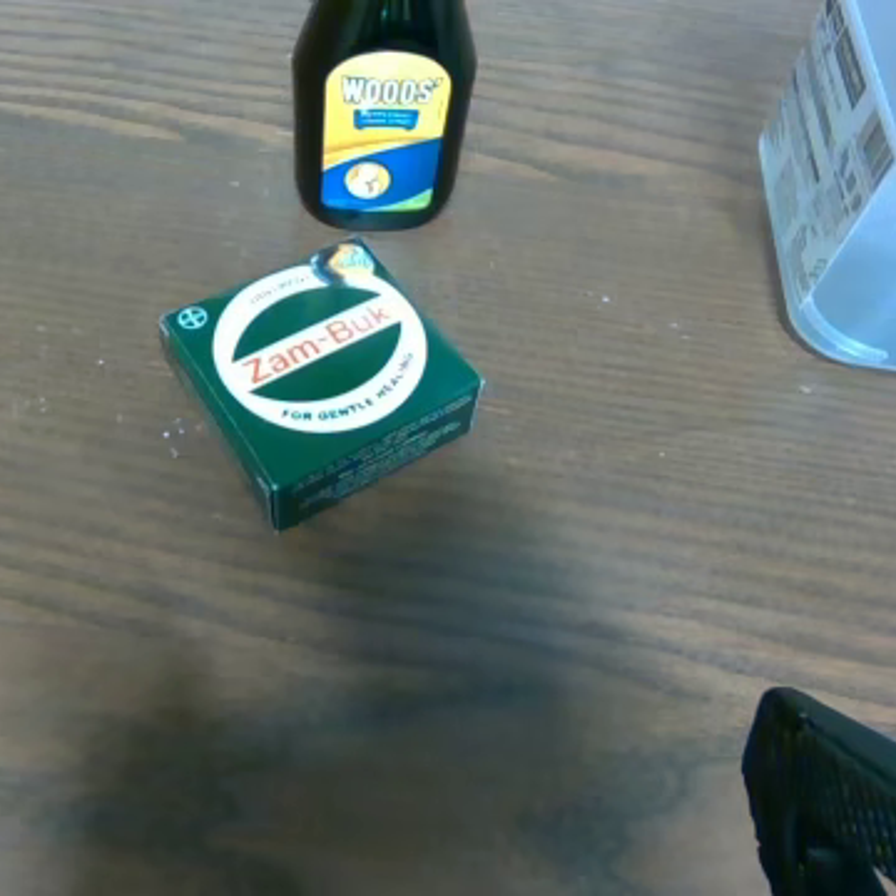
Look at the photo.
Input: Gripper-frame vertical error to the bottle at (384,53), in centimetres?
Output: 7.2 cm up
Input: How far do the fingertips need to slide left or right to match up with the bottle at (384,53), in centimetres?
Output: 1.1 cm right
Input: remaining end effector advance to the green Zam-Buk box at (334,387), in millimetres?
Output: around 124 mm
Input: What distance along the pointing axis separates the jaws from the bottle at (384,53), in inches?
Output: around 6.8 in
